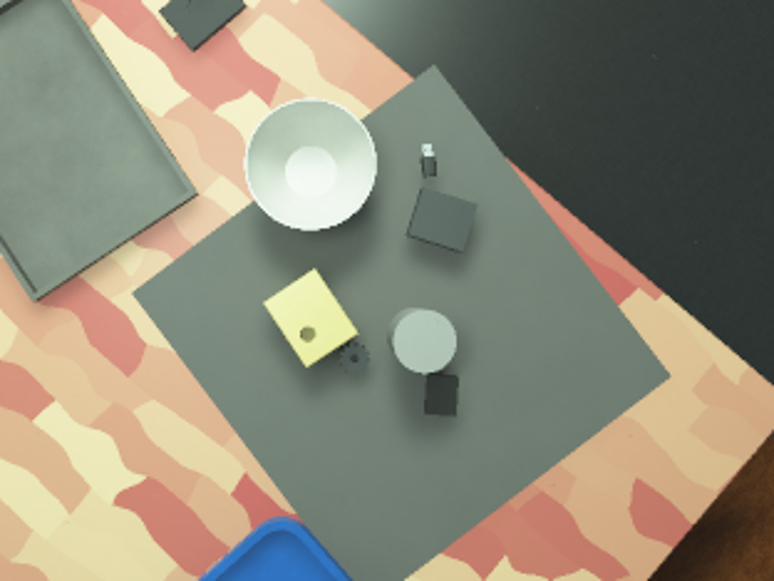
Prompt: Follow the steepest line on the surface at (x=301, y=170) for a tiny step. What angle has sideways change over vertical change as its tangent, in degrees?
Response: 89

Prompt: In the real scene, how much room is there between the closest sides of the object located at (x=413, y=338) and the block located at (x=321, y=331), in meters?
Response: 0.028

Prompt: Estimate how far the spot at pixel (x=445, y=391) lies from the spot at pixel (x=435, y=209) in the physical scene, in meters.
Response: 0.163

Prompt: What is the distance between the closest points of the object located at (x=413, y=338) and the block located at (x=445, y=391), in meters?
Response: 0.009

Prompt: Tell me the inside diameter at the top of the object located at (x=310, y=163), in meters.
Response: 0.110

